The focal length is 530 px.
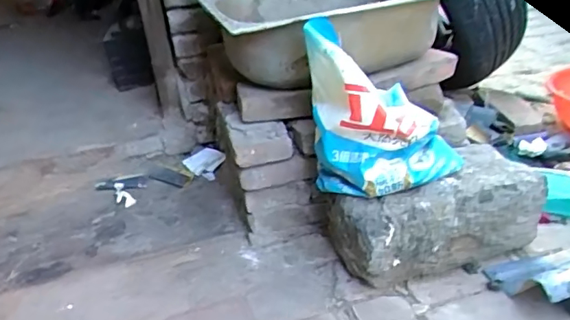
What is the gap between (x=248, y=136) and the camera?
103.8 cm

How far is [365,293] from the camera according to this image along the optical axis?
961mm

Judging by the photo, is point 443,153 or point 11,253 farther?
point 11,253

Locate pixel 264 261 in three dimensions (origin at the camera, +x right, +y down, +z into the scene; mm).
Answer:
(-43, 208, 1080)

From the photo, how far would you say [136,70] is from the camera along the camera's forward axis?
1671 mm

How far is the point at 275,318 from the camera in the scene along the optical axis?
0.944 m

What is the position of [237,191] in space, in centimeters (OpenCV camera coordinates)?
(-11.2, 7.6, 126.0)

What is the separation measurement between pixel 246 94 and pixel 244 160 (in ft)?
0.421

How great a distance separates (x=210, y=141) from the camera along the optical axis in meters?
1.427

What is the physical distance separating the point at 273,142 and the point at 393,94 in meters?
0.243

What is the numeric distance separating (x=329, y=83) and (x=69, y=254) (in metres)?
0.714

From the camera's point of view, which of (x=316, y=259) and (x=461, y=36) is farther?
(x=461, y=36)

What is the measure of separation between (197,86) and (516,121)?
0.812 metres

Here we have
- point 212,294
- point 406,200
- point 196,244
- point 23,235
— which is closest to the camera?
point 406,200

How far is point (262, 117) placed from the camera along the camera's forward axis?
1.034m

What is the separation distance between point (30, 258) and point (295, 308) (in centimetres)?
63.8

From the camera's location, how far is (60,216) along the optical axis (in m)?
1.312

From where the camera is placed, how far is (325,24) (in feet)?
3.006

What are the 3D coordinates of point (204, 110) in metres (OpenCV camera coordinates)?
(-0.213, -0.129, 1.397)

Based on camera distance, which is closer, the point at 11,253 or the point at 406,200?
the point at 406,200

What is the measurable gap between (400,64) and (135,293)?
0.695m

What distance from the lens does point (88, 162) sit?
142.0 centimetres

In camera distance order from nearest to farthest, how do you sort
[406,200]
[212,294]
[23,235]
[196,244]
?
[406,200]
[212,294]
[196,244]
[23,235]
